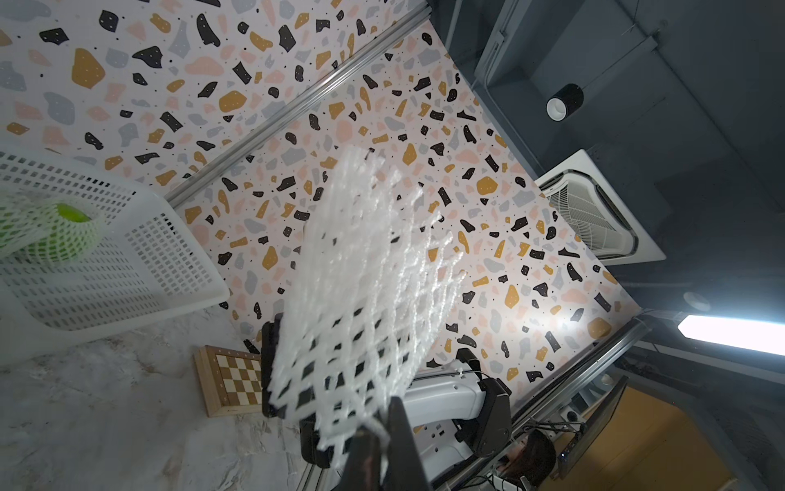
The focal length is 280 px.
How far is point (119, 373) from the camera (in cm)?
38.9
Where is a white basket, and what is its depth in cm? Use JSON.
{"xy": [148, 277], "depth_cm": 53.3}
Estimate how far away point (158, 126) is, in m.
0.589
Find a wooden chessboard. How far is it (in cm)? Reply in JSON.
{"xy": [230, 370], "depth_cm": 54.7}
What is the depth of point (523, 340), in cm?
78.2
